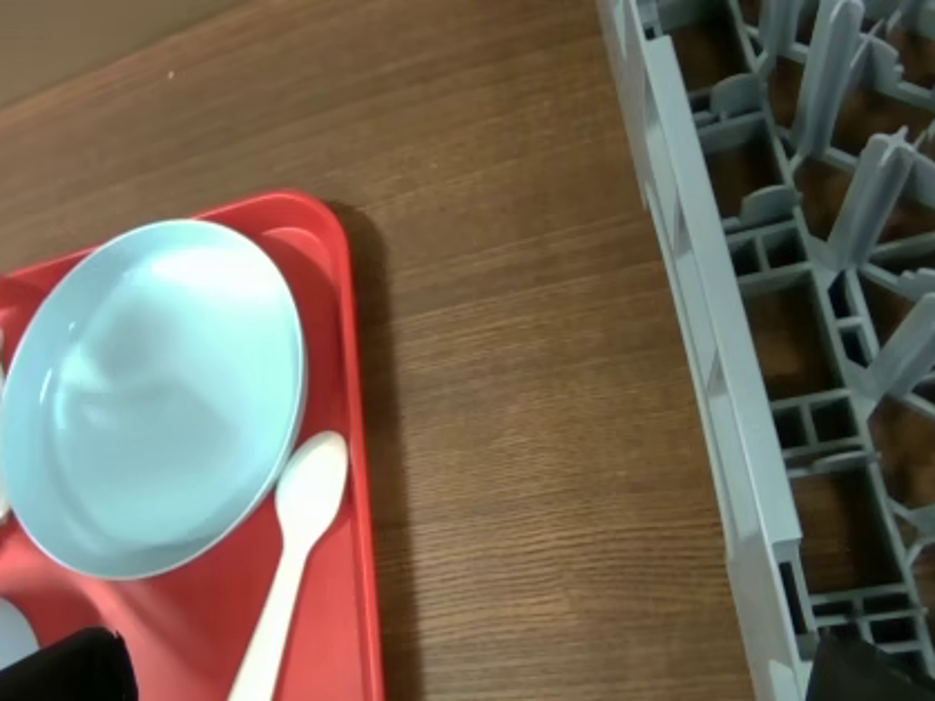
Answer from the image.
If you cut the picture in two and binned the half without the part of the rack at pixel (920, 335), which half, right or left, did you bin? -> left
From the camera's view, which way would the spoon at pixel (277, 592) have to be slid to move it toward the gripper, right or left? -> right
